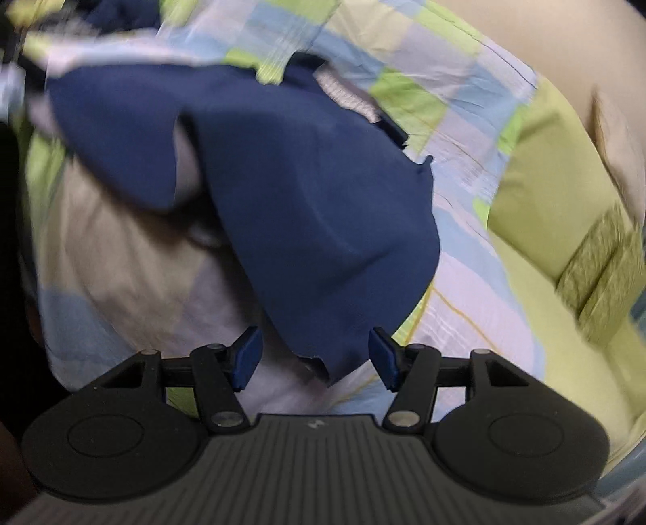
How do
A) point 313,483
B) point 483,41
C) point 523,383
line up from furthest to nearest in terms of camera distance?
point 483,41
point 523,383
point 313,483

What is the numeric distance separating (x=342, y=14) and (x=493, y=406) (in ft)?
2.304

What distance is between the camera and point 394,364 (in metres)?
0.093

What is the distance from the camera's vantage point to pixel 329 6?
0.468 metres

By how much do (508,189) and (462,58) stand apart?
0.330m

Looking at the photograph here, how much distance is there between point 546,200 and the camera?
61.1 cm

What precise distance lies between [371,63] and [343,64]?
2.34 inches

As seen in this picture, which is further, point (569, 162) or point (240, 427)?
point (569, 162)

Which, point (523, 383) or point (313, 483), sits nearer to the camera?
point (313, 483)

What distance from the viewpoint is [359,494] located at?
3.8cm

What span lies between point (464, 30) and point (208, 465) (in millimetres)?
764

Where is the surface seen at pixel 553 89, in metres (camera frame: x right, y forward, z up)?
(0.561, 0.471, 0.428)

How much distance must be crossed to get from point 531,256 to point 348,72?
2.182 feet

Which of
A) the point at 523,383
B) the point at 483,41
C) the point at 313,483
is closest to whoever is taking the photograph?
the point at 313,483

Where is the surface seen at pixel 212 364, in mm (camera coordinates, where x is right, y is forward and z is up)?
(-32, 82, -28)

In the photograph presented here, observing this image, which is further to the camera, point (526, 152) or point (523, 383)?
point (526, 152)

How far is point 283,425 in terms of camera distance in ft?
0.185

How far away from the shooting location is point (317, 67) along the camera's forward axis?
54.8cm

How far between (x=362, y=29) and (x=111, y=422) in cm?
70.4

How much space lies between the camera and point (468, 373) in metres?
0.080

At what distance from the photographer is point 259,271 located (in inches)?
6.61

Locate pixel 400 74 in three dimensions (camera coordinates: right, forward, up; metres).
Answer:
(0.167, 0.530, 0.403)

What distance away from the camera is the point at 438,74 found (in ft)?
1.690
